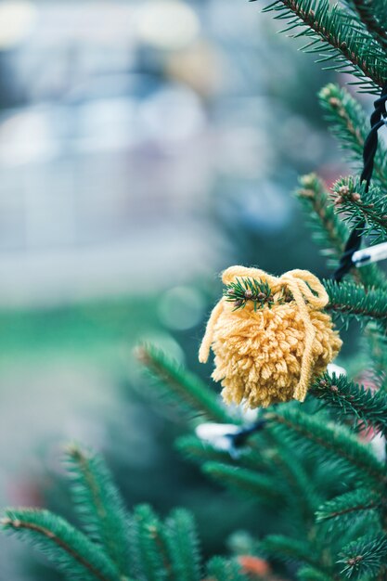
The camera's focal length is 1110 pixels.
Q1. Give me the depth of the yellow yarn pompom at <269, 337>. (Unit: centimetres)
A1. About 51.2 centimetres.

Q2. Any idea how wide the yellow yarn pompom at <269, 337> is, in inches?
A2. About 2.8 inches.

